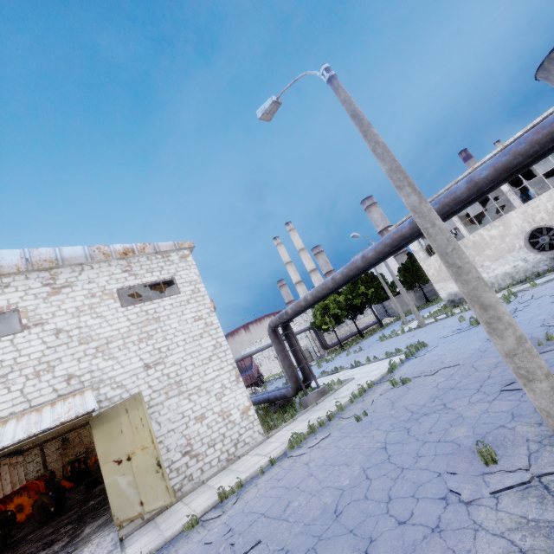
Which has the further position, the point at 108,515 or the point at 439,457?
the point at 108,515

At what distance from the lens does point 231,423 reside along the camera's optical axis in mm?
13258

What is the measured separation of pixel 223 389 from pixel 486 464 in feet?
36.7

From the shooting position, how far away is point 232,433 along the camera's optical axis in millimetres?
13086

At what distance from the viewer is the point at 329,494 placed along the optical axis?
635 cm

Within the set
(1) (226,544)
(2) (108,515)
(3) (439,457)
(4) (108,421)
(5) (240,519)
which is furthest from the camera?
(2) (108,515)

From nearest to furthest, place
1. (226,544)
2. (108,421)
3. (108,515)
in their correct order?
(226,544) < (108,421) < (108,515)

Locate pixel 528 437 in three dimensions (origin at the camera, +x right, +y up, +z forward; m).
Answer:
(4.64, -2.96, 5.11)

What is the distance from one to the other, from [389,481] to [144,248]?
565 inches

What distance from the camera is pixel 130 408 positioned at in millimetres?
10344

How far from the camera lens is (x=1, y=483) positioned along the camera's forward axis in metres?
35.2

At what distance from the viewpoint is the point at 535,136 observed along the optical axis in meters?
6.35

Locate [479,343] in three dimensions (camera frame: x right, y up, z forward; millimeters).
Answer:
(8943, -2917, 12203)

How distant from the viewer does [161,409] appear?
12156 millimetres

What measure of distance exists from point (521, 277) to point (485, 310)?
76.6 feet

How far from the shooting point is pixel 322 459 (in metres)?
8.33

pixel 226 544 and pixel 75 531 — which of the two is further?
pixel 75 531

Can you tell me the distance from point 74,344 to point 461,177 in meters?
29.4

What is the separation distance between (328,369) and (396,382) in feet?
54.4

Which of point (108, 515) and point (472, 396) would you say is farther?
point (108, 515)

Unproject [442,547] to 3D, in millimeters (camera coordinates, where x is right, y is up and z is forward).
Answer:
(2290, -3736, 3826)

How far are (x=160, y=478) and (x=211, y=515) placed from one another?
2704mm

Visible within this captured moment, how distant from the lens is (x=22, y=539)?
49.8 ft
